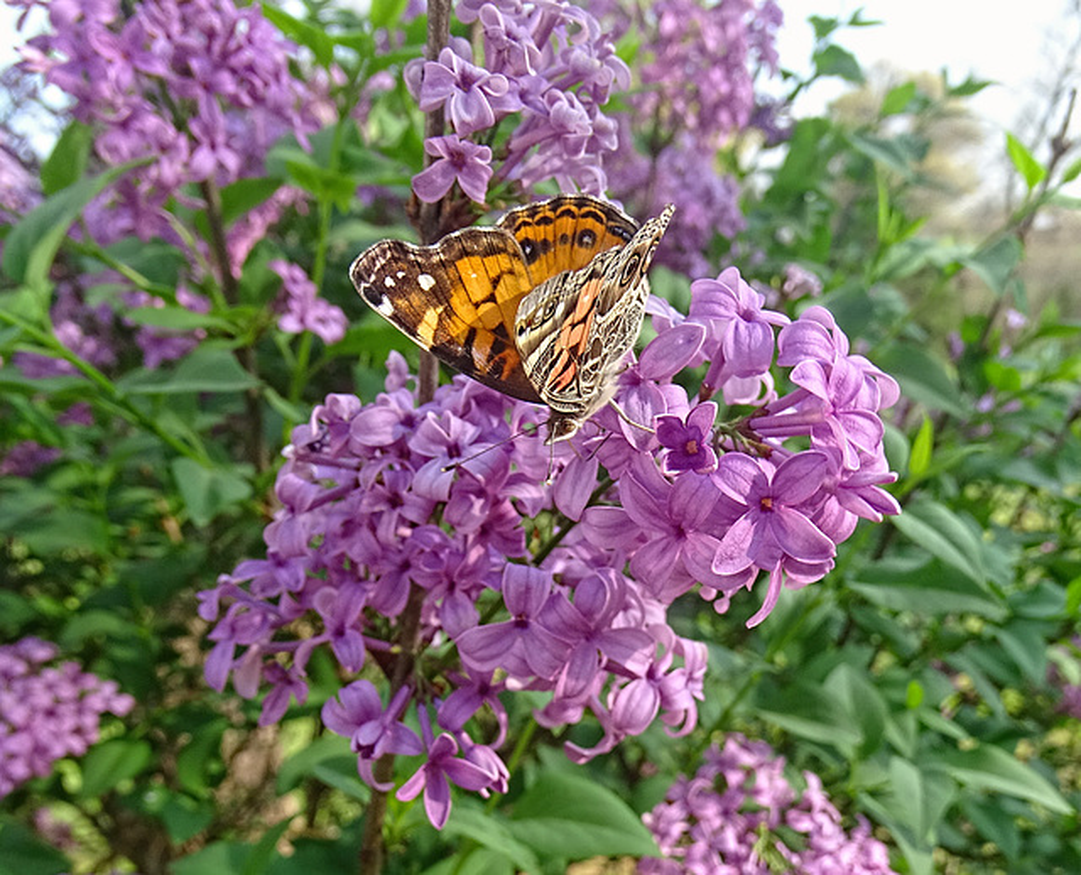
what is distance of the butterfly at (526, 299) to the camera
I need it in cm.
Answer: Estimated at 15 cm.
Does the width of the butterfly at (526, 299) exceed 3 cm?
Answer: yes
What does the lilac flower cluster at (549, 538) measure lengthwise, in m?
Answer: My estimate is 0.12 m.
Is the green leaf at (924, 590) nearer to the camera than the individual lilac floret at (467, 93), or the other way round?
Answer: Pretty sure it's the individual lilac floret.
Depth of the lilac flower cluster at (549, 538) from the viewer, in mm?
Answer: Somewhere near 175 mm.
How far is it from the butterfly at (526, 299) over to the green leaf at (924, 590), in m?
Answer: Close to 0.15 m.
